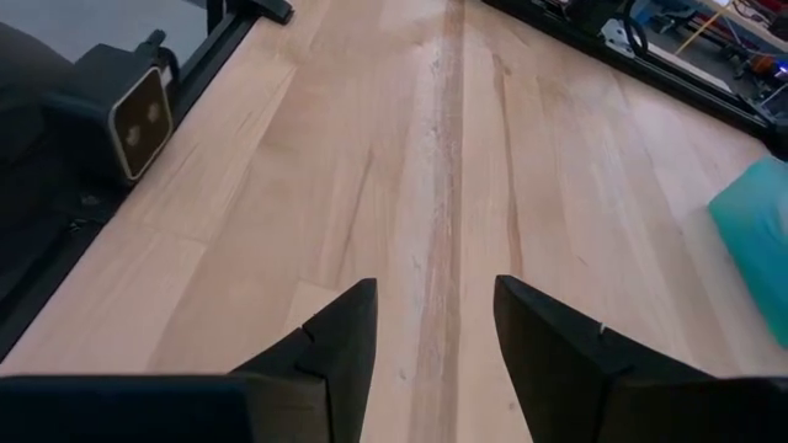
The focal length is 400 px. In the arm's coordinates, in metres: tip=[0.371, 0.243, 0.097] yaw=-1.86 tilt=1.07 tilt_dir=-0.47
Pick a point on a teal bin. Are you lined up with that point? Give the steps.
Teal bin: at (747, 208)
Spot straight below the gripper: (348, 395)
Offset right in the image: about 0.377 m
Offset up in the image: about 0.201 m
Image right, in the arm's axes = (cos(yaw), sin(yaw)) = (cos(-1.86), sin(-1.86)) = (-0.285, -0.958)
Image up, in the arm's axes = (-sin(yaw), cos(yaw)) = (0.958, -0.285)
Move = offset right * image right + offset up * image up = 0.377 * (-0.285, -0.958) + 0.201 * (0.958, -0.285) = (0.085, -0.418) m
New position = tip + move = (0.371, 0.243) + (0.085, -0.418) = (0.456, -0.175) m
Length of the move = sqrt(0.085^2 + (-0.418)^2) = 0.427 m
Lined up (within 0.02 m)? 0.427 >= 0.02, so no
